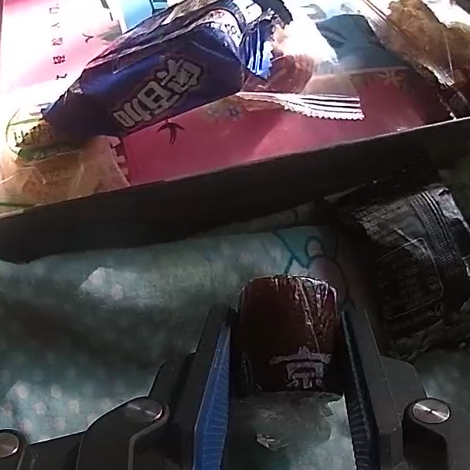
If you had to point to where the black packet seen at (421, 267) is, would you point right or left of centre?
right
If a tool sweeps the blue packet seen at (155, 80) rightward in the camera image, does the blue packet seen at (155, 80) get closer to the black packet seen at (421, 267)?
yes
